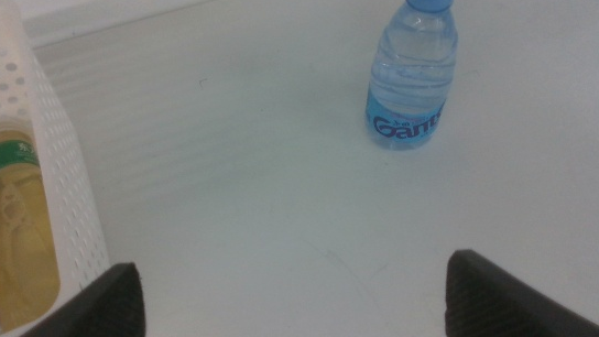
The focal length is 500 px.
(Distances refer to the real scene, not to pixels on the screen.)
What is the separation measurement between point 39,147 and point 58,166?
23 mm

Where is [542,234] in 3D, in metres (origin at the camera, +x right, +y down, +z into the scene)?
(0.198, 0.053, 0.416)

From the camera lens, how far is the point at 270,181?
0.46 m

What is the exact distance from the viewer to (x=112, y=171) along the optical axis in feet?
1.55

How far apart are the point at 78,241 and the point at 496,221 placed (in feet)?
1.06

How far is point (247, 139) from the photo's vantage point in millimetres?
489

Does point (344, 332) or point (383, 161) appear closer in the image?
point (344, 332)

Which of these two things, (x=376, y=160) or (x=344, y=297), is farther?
(x=376, y=160)

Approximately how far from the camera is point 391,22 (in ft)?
1.22

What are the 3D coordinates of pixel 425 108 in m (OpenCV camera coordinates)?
(0.103, -0.049, 0.413)

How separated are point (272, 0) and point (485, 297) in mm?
554

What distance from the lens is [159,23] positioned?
58.1cm

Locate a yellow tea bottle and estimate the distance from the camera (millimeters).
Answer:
(15,231), 338 millimeters

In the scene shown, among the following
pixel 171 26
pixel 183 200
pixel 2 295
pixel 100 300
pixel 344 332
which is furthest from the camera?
pixel 171 26

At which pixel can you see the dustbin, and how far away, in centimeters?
[56,155], 32.9 centimeters

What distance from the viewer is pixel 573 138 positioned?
1.538 feet

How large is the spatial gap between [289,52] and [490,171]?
24.7cm

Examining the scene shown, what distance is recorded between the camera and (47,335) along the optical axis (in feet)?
0.27

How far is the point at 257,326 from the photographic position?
0.39 meters
